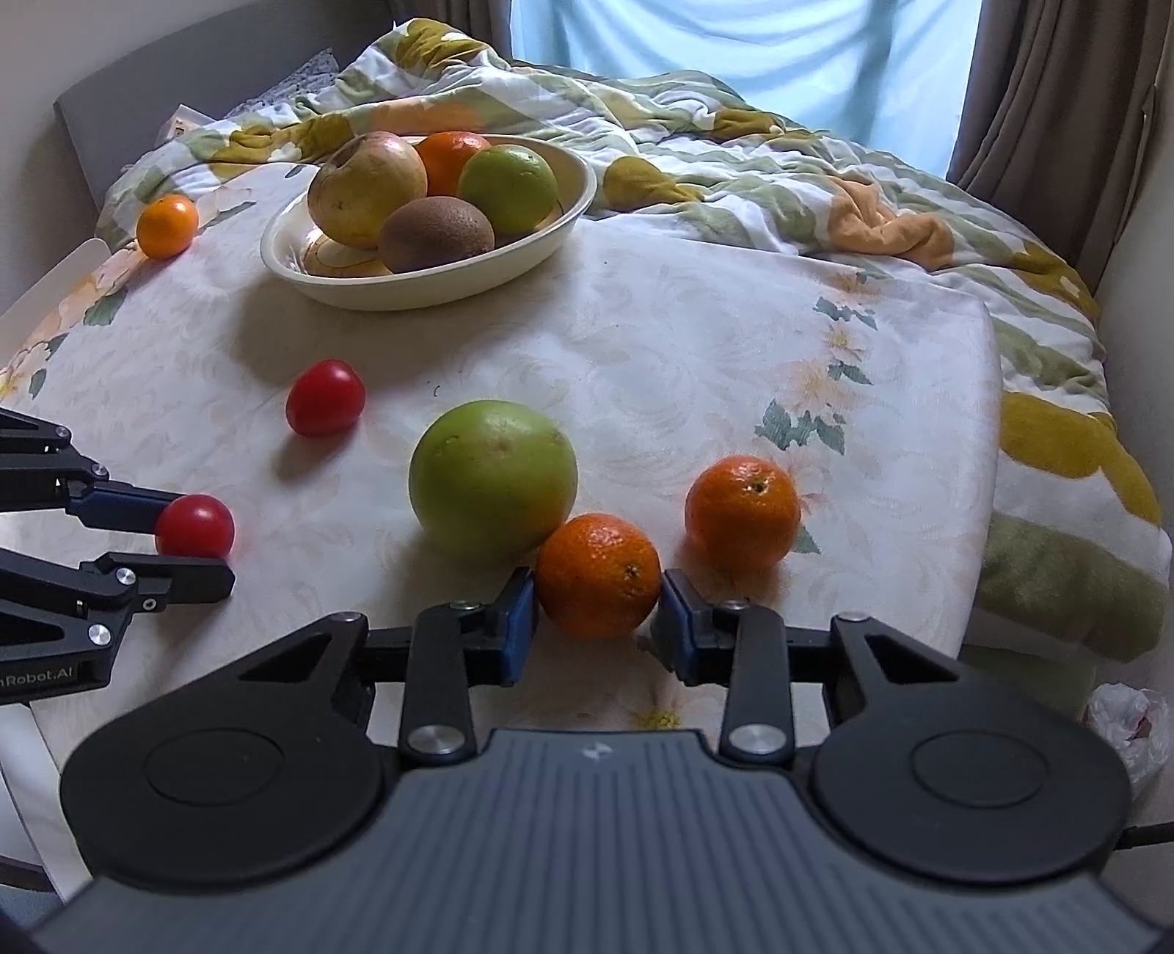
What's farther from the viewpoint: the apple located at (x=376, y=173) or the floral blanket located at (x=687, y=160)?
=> the floral blanket
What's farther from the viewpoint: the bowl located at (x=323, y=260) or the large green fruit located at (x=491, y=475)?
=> the bowl
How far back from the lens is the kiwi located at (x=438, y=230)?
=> 22.5 cm
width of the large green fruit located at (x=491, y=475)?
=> 4.8 cm
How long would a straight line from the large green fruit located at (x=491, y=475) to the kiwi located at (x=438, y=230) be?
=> 14.1 cm
